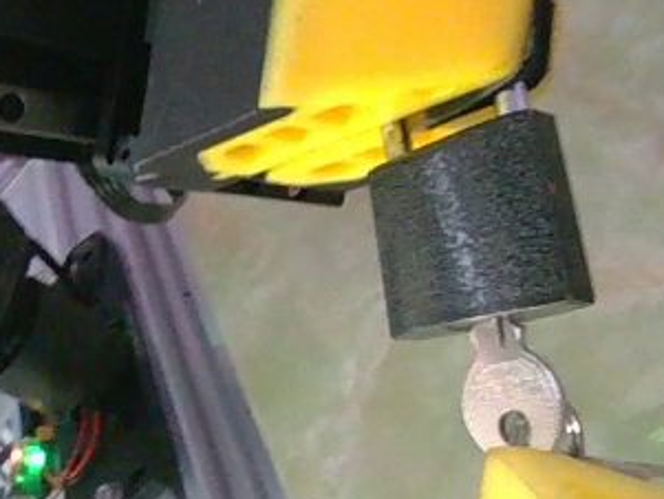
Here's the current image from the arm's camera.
Length of the straight line joining the spot at pixel (519, 270) and the spot at pixel (254, 319)?
(A) 6.0 inches
(B) 12.1 inches
(C) 3.0 inches
(D) 1.5 inches
(B) 12.1 inches

Length of the straight line joining the spot at pixel (493, 367) and the spot at pixel (45, 312)?
(A) 13.6 inches
(B) 21.8 inches
(C) 8.4 inches
(A) 13.6 inches

Length of the straight line joining the spot at pixel (365, 149) and the spot at pixel (585, 327)?
(A) 4.5 inches
(B) 7.2 inches
(B) 7.2 inches

